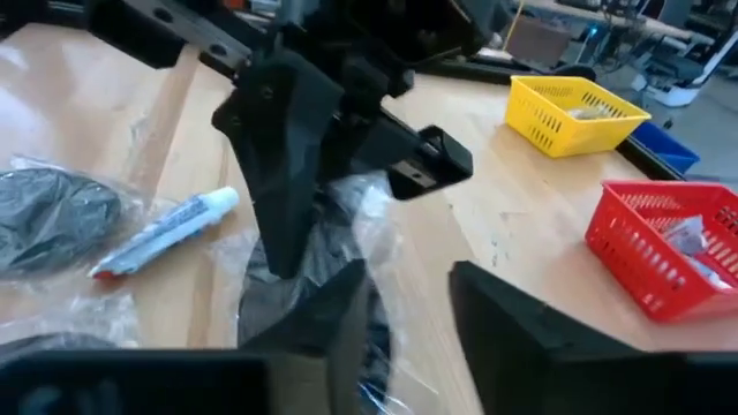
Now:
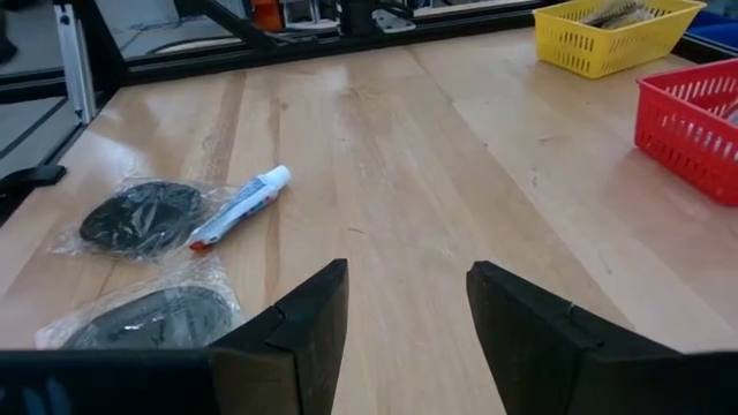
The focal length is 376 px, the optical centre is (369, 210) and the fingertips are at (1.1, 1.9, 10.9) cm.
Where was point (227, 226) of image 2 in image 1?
[151, 256]
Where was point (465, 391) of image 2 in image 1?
out of view
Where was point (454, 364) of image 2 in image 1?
out of view
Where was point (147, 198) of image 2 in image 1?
[43, 193]
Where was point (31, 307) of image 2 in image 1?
out of view
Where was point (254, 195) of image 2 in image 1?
[191, 221]
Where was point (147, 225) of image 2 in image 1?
[35, 232]
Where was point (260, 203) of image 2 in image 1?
[196, 231]
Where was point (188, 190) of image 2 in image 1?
[105, 194]
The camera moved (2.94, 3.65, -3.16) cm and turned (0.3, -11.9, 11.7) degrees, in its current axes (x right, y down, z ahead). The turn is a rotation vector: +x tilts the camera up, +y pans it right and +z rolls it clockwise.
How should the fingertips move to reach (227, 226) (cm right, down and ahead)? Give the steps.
Match in image 1: (151, 256)
Lens distortion: small
Without the rotation = (151, 256) rotated by (-0.3, 11.9, -11.7) degrees = (257, 286)
Disparity in y = 286 - 226 = 60 px
Pixels from centre = 286 - 210 = 76 px
Depth = (focal length · move down - pixels from centre · move ahead) / disparity = (376 · 3.65 - 76 · (-3.16)) / 60 = (1372.4 - (-240.16)) / 60 = 1612.56 / 60 = 26.9 cm
Right of the camera = (x - centre x) · depth / focal length = (227 - 369) · 26.9 / 376 = -10.2 cm
Down from the camera = (y - centre y) · depth / focal length = (226 - 210) · 26.9 / 376 = 1.1 cm
From the fingertips = (right, down, depth) - fingertips = (-10.2, 1.1, 26.9) - (1.1, 1.9, 10.9) = (-11.3, -0.8, 16.0) cm
Is that point where the fingertips would close? no
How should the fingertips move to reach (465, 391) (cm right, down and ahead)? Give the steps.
Match in image 1: out of view, so can't triangulate
Depth by eye ≈ 17.9 cm
Right of the camera = (x - centre x) · depth / focal length = (465 - 369) · 17.9 / 376 = 4.6 cm
Down from the camera = (y - centre y) · depth / focal length = (391 - 210) · 17.9 / 376 = 8.6 cm
From the fingertips = (right, down, depth) - fingertips = (4.6, 8.6, 17.9) - (1.1, 1.9, 10.9) = (3.5, 6.7, 7.0) cm
Is that point where the fingertips would close? no
